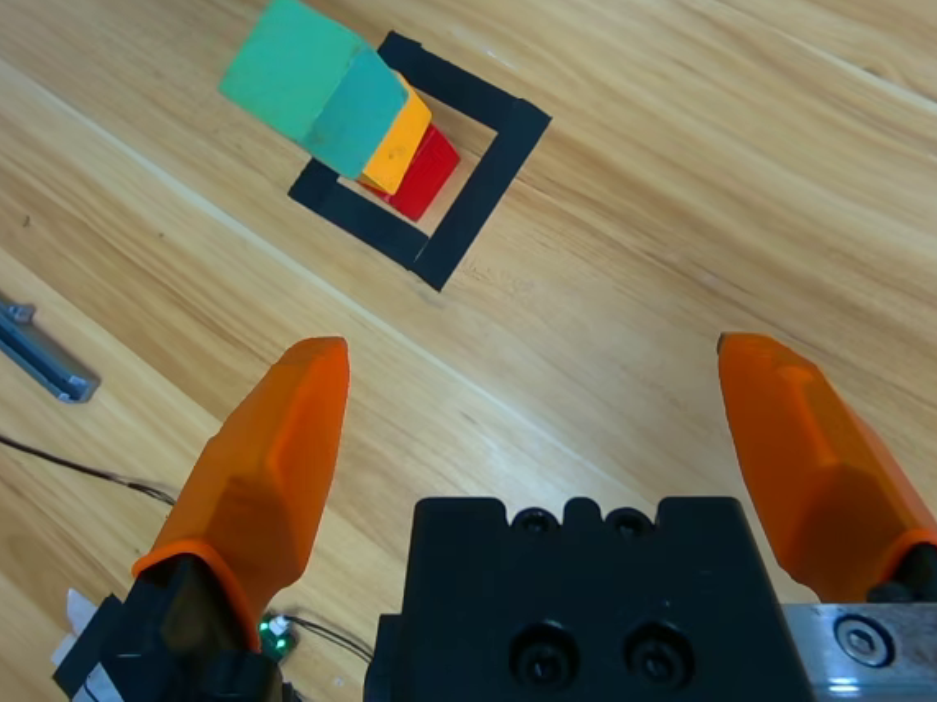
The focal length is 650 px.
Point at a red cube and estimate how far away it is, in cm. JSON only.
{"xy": [434, 161], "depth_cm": 30.0}
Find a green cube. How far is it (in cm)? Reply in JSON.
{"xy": [306, 74], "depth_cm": 20.9}
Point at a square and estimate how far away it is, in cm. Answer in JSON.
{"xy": [517, 120], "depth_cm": 32.0}
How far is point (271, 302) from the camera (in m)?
0.336
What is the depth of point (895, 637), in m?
0.074
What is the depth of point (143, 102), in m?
0.366
